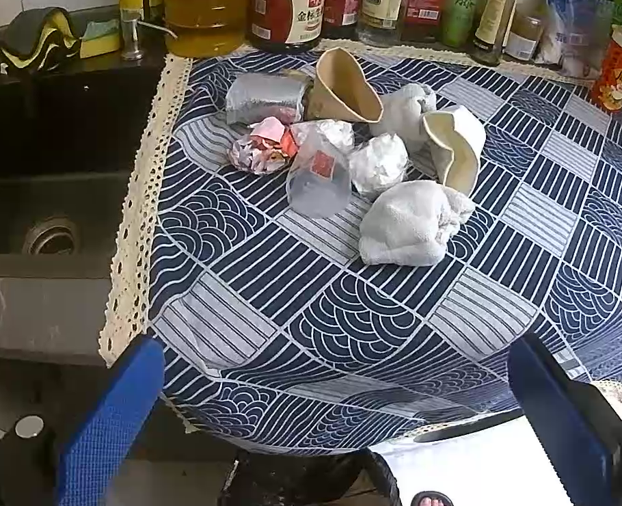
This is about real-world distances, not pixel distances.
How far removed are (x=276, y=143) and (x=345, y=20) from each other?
300 mm

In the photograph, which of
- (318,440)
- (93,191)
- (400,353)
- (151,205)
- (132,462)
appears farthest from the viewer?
(132,462)

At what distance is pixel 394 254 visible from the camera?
315 mm

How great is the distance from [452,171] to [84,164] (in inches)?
21.89

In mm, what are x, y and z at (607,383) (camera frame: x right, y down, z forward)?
(519, 245, 589)

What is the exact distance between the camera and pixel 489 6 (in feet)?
1.65

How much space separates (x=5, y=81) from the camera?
1.541 feet

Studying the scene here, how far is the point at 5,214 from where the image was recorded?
56.4cm

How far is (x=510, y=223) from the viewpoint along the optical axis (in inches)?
14.88

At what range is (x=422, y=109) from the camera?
39.1cm

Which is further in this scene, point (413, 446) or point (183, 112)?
point (413, 446)

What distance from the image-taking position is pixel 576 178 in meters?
0.43

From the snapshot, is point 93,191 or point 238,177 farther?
point 93,191

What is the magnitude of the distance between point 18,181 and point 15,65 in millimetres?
210

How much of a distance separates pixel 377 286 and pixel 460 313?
0.227 feet

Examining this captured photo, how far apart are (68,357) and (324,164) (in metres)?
0.25

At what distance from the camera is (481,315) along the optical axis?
0.31m

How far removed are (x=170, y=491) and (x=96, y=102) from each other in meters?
0.93

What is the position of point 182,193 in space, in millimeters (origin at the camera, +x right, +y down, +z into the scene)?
(-117, -53, 368)

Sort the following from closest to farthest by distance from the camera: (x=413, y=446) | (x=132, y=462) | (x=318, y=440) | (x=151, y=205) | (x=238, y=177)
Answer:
(x=151, y=205) → (x=238, y=177) → (x=318, y=440) → (x=132, y=462) → (x=413, y=446)

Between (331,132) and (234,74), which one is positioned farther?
(234,74)

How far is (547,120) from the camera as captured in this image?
495 millimetres

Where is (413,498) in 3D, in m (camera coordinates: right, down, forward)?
(0.263, 0.670, 0.980)
